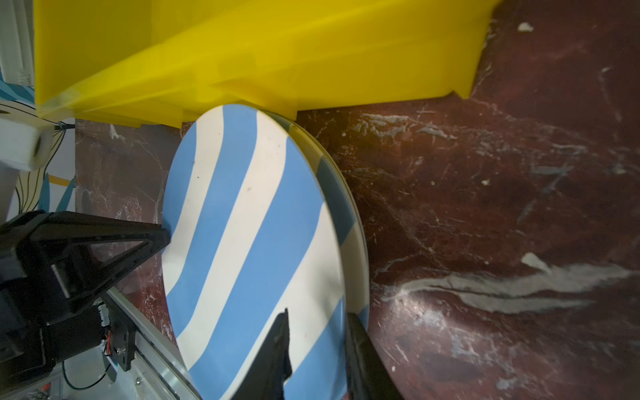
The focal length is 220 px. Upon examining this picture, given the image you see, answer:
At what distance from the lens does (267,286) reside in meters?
0.141

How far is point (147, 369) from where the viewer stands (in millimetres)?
323

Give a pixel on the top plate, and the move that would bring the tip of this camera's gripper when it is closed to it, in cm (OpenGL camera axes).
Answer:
(249, 225), offset (-4.2, 3.2, -5.5)

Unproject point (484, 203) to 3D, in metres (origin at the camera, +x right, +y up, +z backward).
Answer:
(0.086, -0.004, -0.113)

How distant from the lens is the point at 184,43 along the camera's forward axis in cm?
7.8

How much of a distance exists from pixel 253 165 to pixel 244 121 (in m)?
0.027

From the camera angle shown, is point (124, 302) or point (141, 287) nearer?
point (141, 287)

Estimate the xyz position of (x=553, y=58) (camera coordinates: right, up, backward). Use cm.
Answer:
(10.5, 5.7, -9.9)

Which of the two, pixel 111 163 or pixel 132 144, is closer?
pixel 132 144

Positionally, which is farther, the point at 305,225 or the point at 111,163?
the point at 111,163

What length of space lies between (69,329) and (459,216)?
1.695 ft

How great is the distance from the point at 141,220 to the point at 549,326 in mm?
423

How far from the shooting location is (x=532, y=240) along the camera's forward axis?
104mm

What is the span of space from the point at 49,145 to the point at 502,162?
81.4cm

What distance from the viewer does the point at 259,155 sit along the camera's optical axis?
5.42 inches

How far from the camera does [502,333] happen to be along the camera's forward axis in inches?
4.35

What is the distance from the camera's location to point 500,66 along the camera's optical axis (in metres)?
0.108

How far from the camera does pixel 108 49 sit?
250mm
